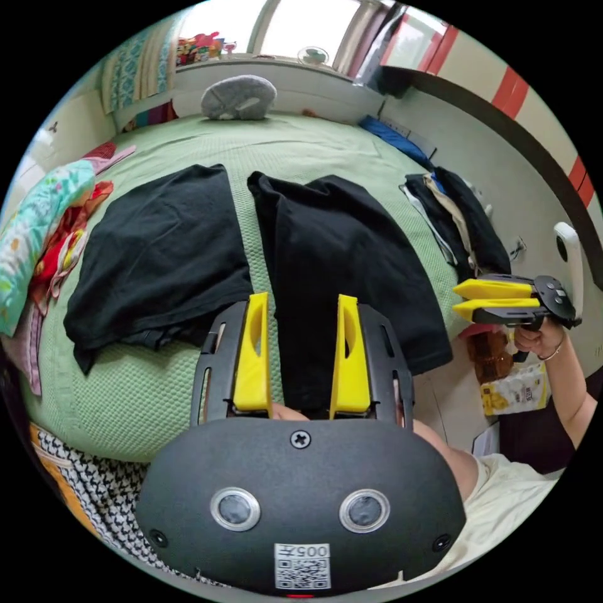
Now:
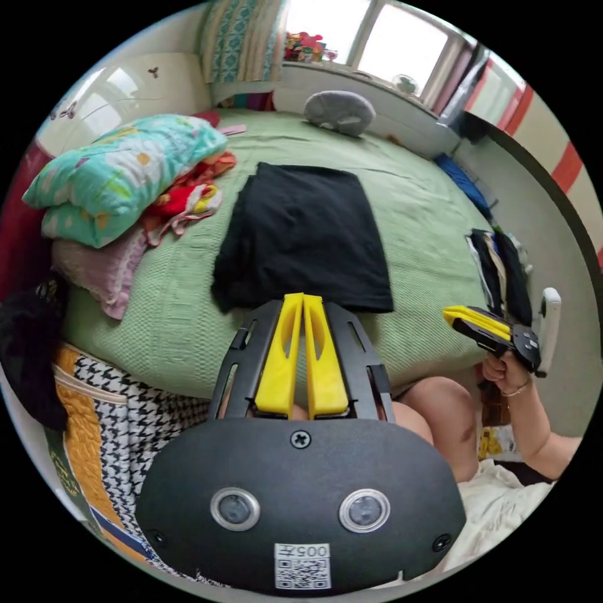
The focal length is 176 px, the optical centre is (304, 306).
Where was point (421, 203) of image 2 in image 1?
[329, 162]
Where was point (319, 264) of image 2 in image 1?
[146, 288]
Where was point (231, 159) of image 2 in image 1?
[109, 188]
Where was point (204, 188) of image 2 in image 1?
[71, 237]
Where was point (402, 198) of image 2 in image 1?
[303, 161]
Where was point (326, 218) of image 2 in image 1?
[169, 218]
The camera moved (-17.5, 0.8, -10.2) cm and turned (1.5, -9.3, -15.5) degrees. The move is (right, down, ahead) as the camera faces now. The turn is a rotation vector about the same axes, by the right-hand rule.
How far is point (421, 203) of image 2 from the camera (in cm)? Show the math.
Match in image 1: (329, 162)
Lens distortion: too large to triangulate
Depth by eye ~ 50.6 cm
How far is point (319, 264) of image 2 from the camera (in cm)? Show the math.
Match in image 1: (146, 288)
Lens distortion: too large to triangulate
Depth by eye ~ 29.2 cm
